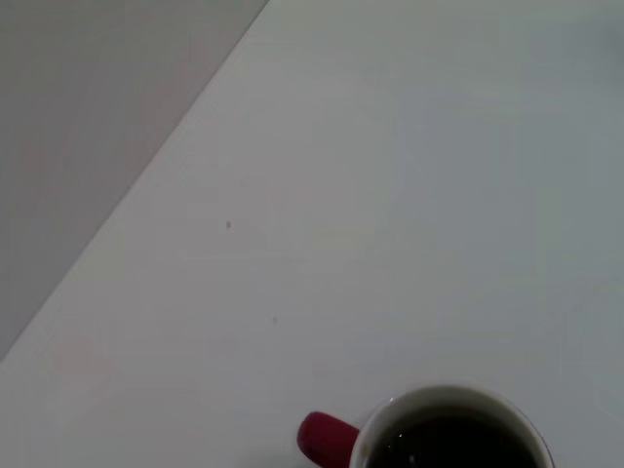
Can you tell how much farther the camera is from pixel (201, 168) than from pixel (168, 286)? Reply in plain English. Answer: The additional distance from the camera to pixel (201, 168), beyond pixel (168, 286), is 6.7 centimeters.
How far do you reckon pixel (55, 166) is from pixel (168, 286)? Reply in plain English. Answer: Measured in 3D, the distance from pixel (55, 166) to pixel (168, 286) is 11.8 centimeters.
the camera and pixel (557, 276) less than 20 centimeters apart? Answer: no
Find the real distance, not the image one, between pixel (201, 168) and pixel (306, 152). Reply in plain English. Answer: The Euclidean distance from pixel (201, 168) to pixel (306, 152) measures 9.2 centimeters.
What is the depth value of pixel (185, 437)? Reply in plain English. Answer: The depth of pixel (185, 437) is 36.6 centimeters.
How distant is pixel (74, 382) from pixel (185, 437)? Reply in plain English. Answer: The straight-line distance between pixel (185, 437) and pixel (74, 382) is 9.7 centimeters.
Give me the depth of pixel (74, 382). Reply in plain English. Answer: Relative to the camera, pixel (74, 382) sits at a depth of 40.8 centimeters.
